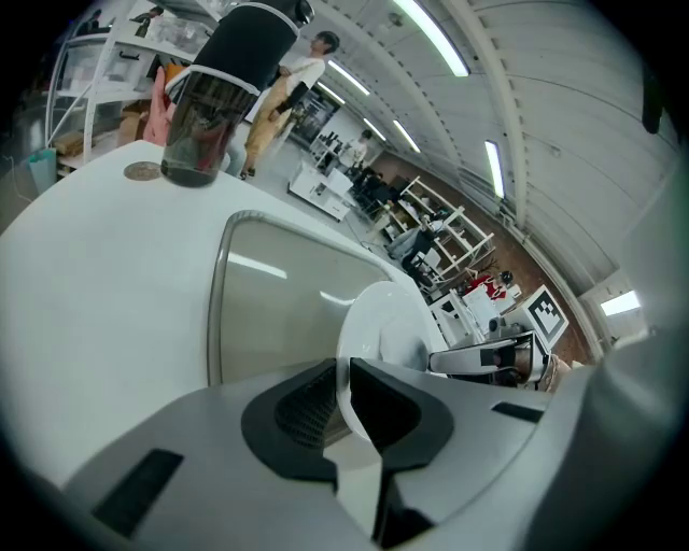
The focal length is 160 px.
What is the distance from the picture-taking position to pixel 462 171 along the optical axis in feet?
10.237

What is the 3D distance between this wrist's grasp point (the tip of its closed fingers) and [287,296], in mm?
94

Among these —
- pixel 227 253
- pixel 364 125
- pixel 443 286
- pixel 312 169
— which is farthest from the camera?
pixel 364 125

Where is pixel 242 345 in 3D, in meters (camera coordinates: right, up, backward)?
(-0.076, -0.053, -0.107)

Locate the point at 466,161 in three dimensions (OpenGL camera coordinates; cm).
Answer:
(289.9, 270.4, -280.4)

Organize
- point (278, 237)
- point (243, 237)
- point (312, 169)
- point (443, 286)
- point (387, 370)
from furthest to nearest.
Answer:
1. point (443, 286)
2. point (312, 169)
3. point (278, 237)
4. point (243, 237)
5. point (387, 370)

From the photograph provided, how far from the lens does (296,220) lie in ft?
0.896

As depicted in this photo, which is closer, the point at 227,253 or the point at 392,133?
the point at 227,253

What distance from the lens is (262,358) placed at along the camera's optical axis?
11.1 cm

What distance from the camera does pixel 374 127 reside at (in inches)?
162.74

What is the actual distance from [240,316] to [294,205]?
7.395 ft

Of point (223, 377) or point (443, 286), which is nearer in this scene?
point (223, 377)

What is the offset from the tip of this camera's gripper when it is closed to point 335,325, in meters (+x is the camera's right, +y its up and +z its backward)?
(-0.018, -0.005, -0.079)

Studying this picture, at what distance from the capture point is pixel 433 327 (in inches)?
17.37

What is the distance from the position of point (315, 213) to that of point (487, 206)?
4012 millimetres

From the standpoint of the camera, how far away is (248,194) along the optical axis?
22.7 centimetres

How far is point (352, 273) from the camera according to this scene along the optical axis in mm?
295

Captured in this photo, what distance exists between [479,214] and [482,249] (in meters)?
0.955

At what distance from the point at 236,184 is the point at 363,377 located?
31.4 cm

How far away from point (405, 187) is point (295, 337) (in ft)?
17.741

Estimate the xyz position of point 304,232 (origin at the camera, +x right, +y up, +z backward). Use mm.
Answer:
(-65, 72, -260)

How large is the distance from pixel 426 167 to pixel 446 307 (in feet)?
15.765

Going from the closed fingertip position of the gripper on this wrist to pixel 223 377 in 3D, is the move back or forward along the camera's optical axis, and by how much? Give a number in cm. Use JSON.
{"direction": "back", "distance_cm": 2.7}

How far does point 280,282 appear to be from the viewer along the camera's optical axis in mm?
172

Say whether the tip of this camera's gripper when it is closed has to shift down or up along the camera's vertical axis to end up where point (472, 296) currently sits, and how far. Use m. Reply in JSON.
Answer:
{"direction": "down", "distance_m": 0.159}

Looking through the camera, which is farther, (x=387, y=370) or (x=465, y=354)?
(x=465, y=354)

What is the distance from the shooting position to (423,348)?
0.522ft
